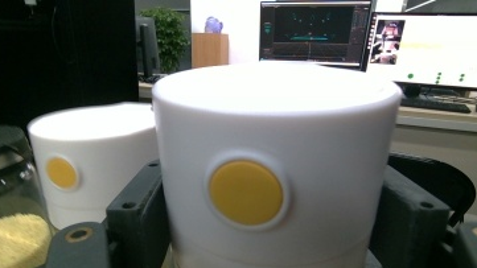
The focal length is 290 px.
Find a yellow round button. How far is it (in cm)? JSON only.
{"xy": [246, 188], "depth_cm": 5.7}
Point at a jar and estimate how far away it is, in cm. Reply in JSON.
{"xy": [4, 225], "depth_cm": 18.1}
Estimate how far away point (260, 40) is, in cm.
170.7
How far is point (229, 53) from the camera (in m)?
4.45
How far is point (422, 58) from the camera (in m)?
1.43
